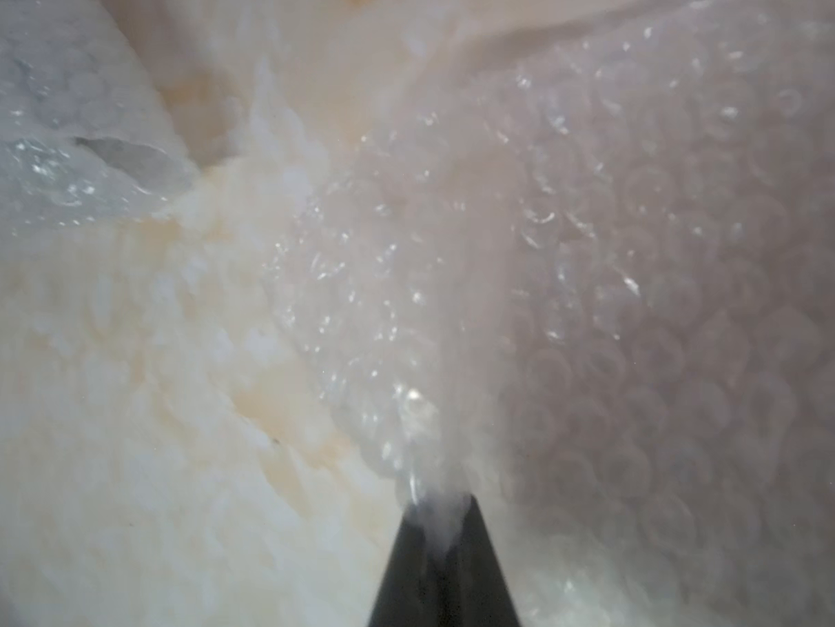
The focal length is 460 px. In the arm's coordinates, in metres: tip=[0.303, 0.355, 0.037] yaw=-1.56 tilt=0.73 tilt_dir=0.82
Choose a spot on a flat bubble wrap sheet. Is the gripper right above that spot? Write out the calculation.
Flat bubble wrap sheet: pixel (729, 294)
Going straight down, the gripper lands at: (497, 488)
Gap right in the picture ≈ 0.048 m
Gap up in the picture ≈ 0.045 m
Picture right, in the arm's axes = (cos(yaw), sin(yaw)) = (cos(-1.56), sin(-1.56)) = (0.011, -1.000)
Picture up, in the arm's axes = (-sin(yaw), cos(yaw)) = (1.000, 0.011)
Move = gap right * picture right + gap up * picture up = 0.048 * (0.011, -1.000) + 0.045 * (1.000, 0.011) = (0.046, -0.048) m
Goal = tip + move = (0.303, 0.355) + (0.046, -0.048) = (0.349, 0.307) m
Distance to move = sqrt(0.046^2 + (-0.048)^2) = 0.066 m
Lined up (within 0.02 m)? 0.066 >= 0.02, so no
